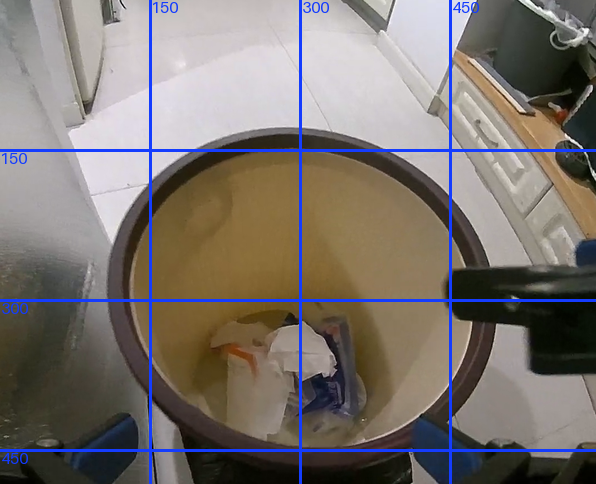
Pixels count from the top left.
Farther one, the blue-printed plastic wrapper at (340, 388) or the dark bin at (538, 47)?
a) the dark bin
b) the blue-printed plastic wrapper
a)
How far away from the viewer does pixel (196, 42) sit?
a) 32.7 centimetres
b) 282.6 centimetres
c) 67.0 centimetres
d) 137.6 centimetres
d)
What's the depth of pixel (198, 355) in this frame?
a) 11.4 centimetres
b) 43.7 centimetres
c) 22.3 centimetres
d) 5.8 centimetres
b)
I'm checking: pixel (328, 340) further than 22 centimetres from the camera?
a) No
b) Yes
b)
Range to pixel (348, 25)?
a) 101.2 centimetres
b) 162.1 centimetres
b)
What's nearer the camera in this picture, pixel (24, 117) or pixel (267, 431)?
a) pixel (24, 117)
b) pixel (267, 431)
a)
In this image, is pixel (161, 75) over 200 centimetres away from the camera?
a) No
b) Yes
a)
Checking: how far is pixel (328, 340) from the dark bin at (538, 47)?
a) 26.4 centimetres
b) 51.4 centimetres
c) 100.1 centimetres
c)
